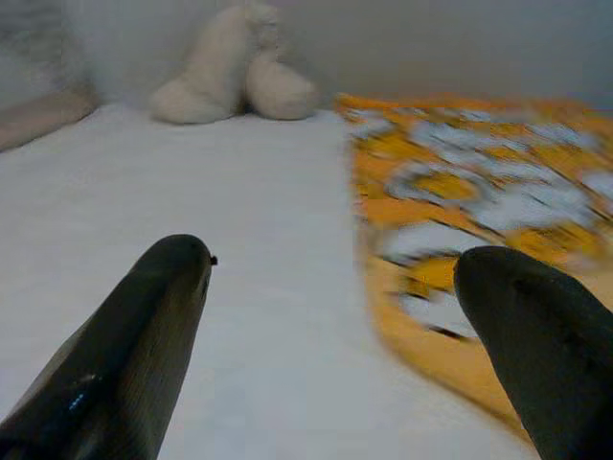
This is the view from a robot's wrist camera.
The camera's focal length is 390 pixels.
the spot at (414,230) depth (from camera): 52 centimeters
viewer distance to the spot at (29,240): 53 centimeters
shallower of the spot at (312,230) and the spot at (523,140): The spot at (312,230)
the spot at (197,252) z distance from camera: 10 centimeters
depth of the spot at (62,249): 51 centimeters
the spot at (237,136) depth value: 94 centimeters
